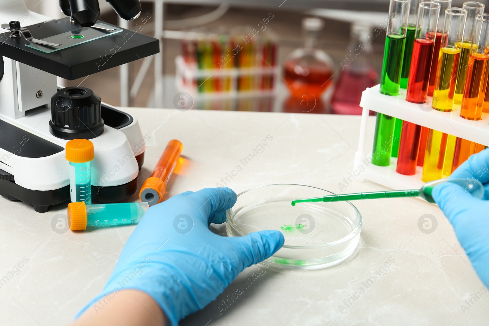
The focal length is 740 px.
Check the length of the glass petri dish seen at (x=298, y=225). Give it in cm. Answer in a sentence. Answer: The maximum extent of the glass petri dish seen at (x=298, y=225) is roughly 9.9 centimetres.
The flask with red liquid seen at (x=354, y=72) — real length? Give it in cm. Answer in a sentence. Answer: The span of the flask with red liquid seen at (x=354, y=72) along its longest direction is 15.5 centimetres.
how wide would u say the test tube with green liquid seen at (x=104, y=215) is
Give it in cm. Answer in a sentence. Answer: Measured across, the test tube with green liquid seen at (x=104, y=215) comes to 1.6 centimetres.
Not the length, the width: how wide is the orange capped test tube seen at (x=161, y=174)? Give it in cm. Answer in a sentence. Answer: Measured across, the orange capped test tube seen at (x=161, y=174) comes to 1.5 centimetres.
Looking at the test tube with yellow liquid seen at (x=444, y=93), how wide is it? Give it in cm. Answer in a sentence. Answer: To fit around the test tube with yellow liquid seen at (x=444, y=93), the fingers should spread 1.5 centimetres.
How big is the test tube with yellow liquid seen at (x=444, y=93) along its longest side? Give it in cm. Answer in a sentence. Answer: The overall length of the test tube with yellow liquid seen at (x=444, y=93) works out to 13.6 centimetres.
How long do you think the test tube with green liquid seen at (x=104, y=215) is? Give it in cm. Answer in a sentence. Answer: Along its longest axis, the test tube with green liquid seen at (x=104, y=215) measures 5.9 centimetres.
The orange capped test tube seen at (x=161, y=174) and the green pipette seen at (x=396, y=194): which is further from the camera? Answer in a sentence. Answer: In terms of distance to the camera, between the orange capped test tube seen at (x=161, y=174) and the green pipette seen at (x=396, y=194) the larger belongs to the orange capped test tube.
